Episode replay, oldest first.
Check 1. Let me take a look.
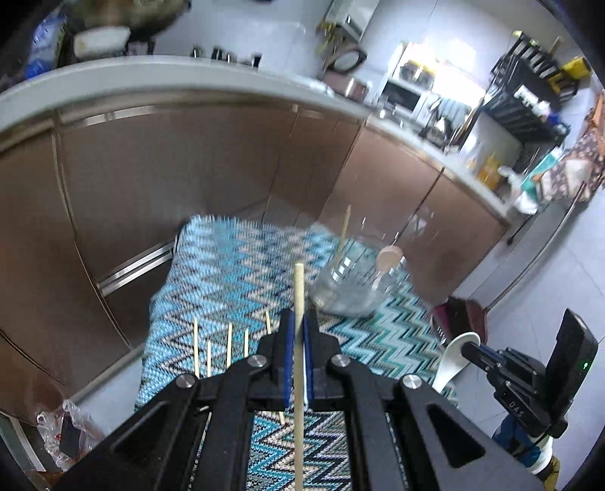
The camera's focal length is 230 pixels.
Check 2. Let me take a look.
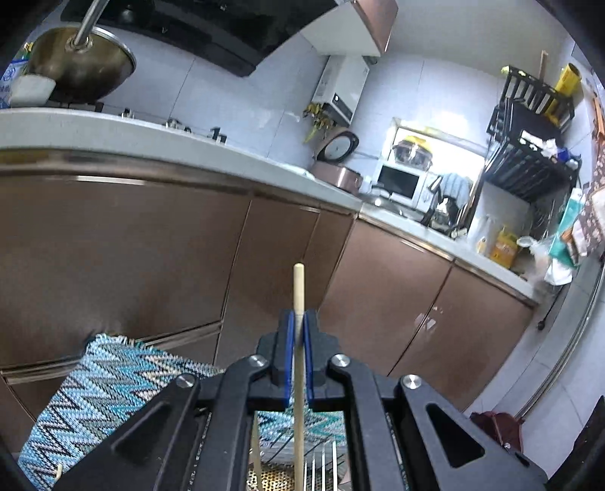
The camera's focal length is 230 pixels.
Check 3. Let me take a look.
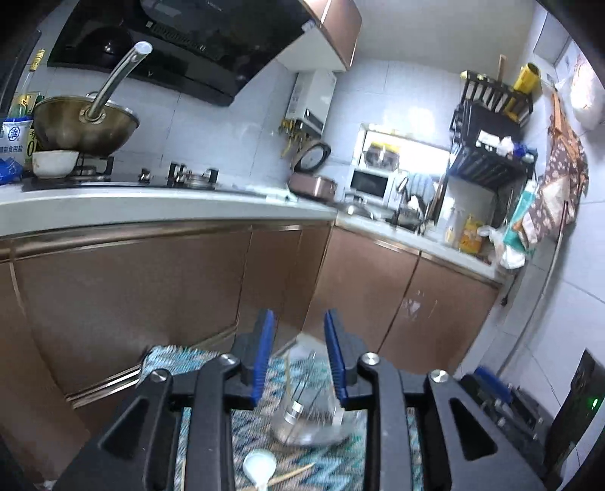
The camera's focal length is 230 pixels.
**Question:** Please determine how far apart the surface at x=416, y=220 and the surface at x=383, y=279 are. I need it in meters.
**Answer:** 0.560 metres.

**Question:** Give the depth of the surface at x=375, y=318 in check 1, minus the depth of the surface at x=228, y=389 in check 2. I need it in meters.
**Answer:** 0.400 metres.

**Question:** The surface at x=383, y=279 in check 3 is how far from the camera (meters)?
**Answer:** 1.045 metres.

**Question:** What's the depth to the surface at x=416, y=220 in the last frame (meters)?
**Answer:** 1.336 metres.

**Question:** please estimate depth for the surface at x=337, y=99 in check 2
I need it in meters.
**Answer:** 1.146 metres.

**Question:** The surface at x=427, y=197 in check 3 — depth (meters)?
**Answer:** 1.216 metres.

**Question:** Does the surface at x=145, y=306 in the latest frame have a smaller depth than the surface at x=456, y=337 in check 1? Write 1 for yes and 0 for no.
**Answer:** 1

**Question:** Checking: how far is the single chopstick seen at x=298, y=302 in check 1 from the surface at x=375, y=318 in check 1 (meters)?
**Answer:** 0.393 metres.

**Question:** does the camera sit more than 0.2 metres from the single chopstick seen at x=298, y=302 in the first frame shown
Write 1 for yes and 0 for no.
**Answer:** 0

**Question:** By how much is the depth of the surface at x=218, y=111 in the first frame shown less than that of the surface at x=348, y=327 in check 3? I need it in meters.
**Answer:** 0.812 metres.

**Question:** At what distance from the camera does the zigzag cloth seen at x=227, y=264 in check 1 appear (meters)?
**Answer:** 0.436 metres.

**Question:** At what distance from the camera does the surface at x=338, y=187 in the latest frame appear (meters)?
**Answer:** 1.644 metres.

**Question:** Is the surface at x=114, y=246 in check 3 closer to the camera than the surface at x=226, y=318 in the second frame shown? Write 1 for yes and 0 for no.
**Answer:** 1

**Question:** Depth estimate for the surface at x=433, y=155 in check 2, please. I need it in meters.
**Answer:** 1.265 metres.

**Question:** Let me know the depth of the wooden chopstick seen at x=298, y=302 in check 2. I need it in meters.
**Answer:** 0.126 metres.

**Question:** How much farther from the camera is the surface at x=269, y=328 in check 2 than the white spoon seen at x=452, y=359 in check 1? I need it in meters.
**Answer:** 0.580 metres.

